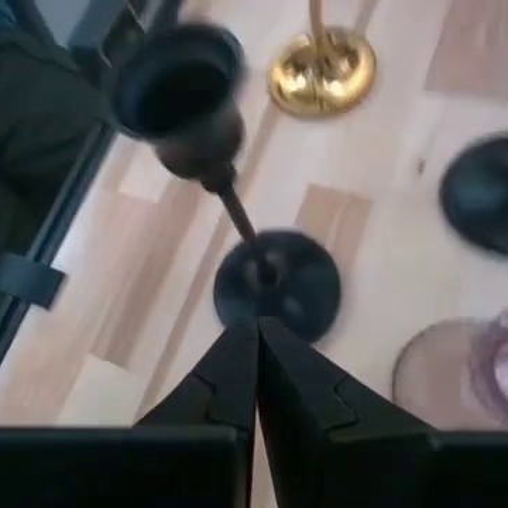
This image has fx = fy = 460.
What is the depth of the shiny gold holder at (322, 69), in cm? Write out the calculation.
Physical span ≈ 6.2 cm
Edge pixels: (298, 115), (348, 31)
Apparent span = √((348 - 298)² + (115 - 31)²) = 98 px
Depth = focal length × physical span / apparent span = 460 × 6.2 / 98 = 29.1 cm
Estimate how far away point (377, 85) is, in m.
0.28
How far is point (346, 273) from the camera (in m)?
0.25
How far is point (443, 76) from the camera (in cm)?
27.0
